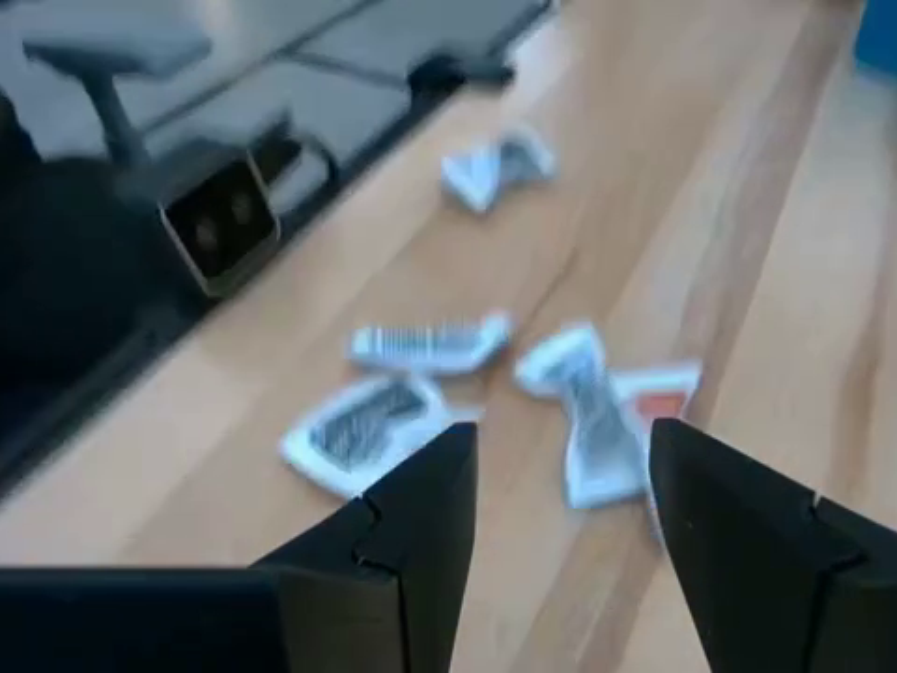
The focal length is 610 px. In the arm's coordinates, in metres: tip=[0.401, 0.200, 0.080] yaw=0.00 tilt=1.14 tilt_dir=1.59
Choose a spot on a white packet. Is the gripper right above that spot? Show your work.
White packet: at (385, 414)
Spot straight below the gripper: (556, 604)
Offset right in the image ≈ -0.052 m
Offset up in the image ≈ 0.056 m
Image right, in the arm's axes = (cos(yaw), sin(yaw)) = (cos(0.00), sin(0.00)) = (1.000, 0.000)
Image up, in the arm's axes = (-sin(yaw), cos(yaw)) = (0.000, 1.000)
Move = offset right × image right + offset up × image up = -0.052 × (1.000, 0.000) + 0.056 × (0.000, 1.000) = (-0.052, 0.056) m
Goal = tip + move = (0.401, 0.200) + (-0.052, 0.056) = (0.349, 0.256) m
Distance to move = √((-0.052)² + 0.056²) = 0.076 m
Lined up (within 0.02 m)? 0.076 ≥ 0.02, so no
